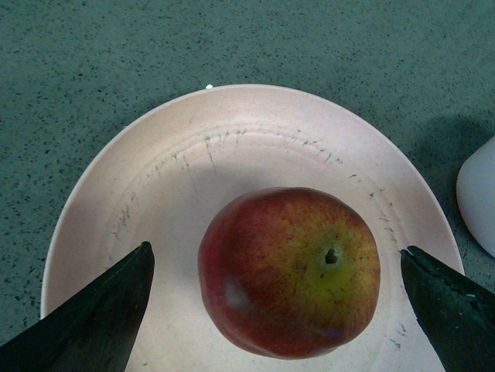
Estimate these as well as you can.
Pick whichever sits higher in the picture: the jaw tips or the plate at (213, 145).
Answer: The plate at (213, 145) is higher in the picture.
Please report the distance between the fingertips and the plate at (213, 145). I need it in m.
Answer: The plate at (213, 145) is 0.114m away.
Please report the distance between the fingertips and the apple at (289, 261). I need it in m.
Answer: The apple at (289, 261) is 0.010m away.
